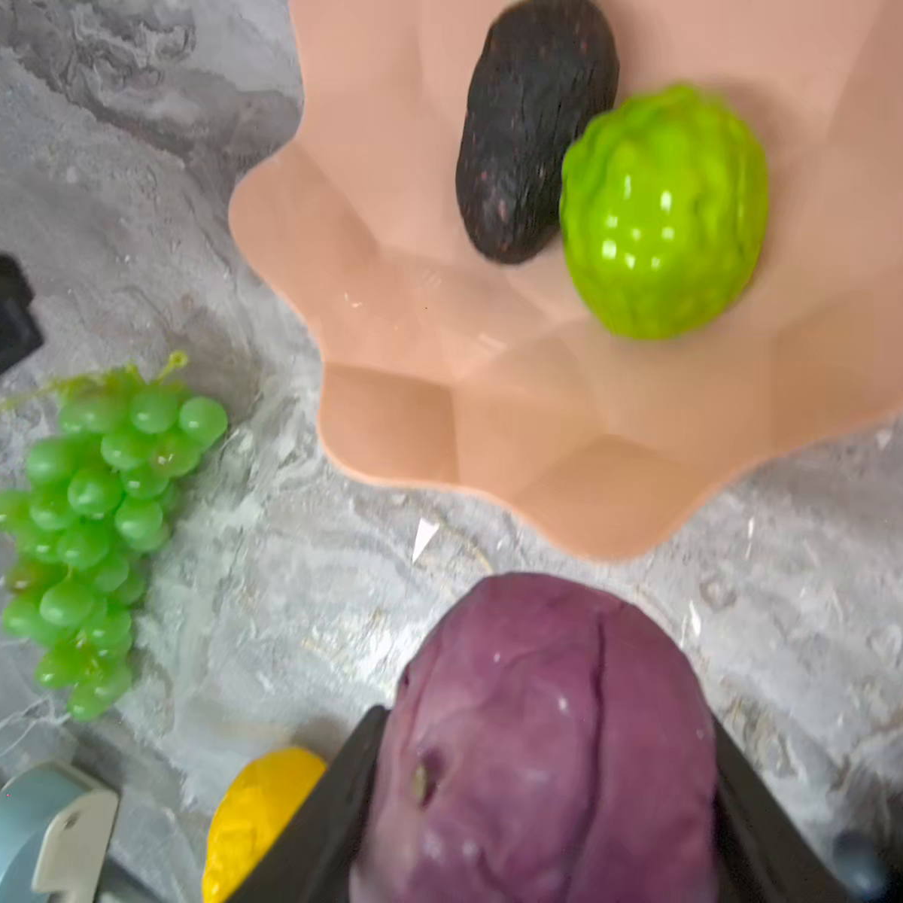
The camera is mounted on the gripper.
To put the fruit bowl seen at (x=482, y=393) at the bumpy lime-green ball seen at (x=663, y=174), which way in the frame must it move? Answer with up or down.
Up
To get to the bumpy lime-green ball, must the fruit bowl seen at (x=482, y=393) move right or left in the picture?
Right
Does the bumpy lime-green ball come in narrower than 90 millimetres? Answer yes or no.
Yes
